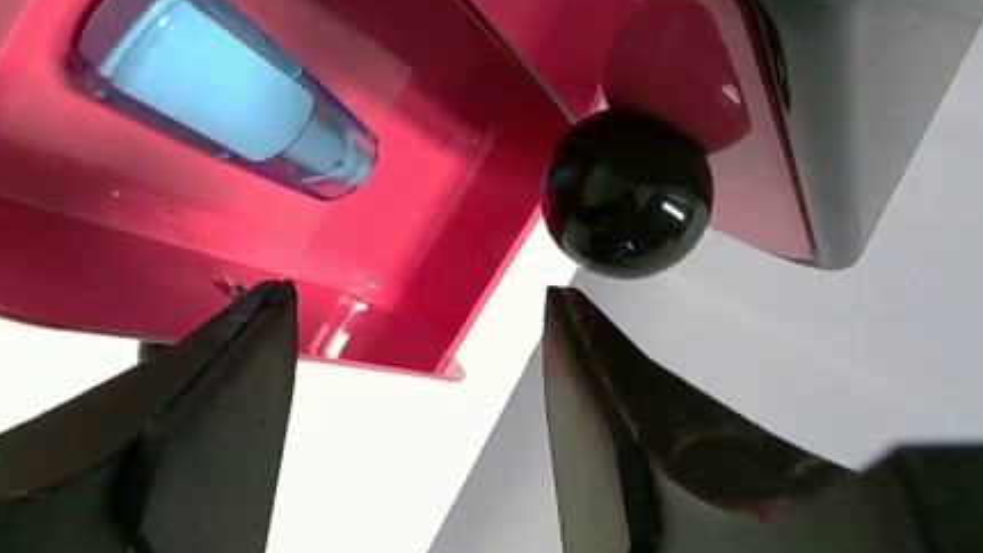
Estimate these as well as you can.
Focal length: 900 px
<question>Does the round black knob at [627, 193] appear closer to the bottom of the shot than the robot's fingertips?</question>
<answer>No.</answer>
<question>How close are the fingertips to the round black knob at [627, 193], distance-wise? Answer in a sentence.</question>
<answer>I'd put it at 0.04 m.</answer>
